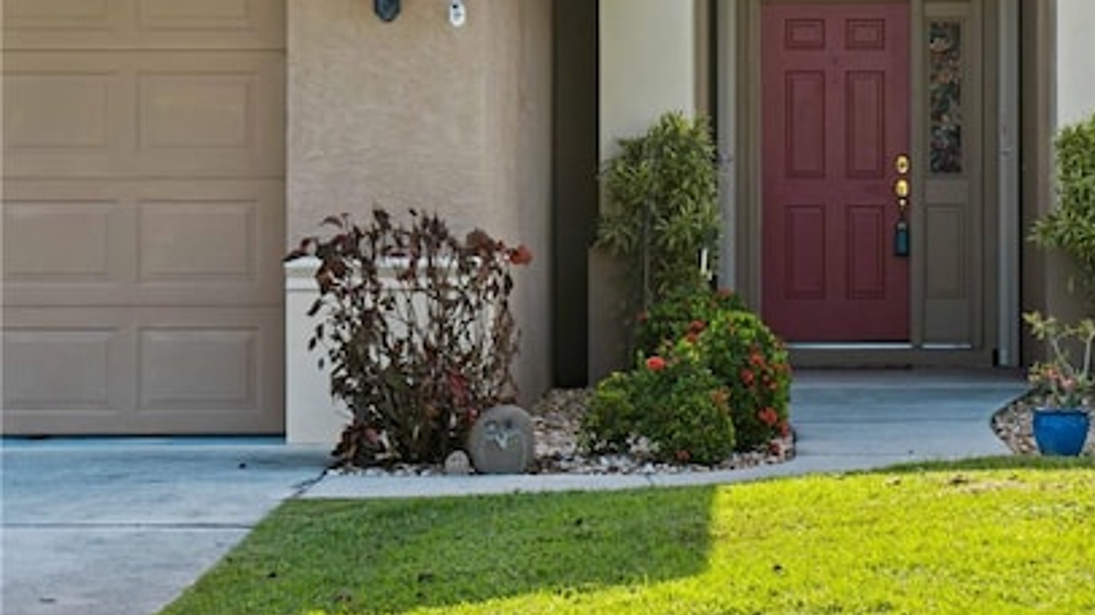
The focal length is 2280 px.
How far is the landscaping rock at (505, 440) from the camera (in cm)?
951.6
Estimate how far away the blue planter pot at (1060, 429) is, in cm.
996.9
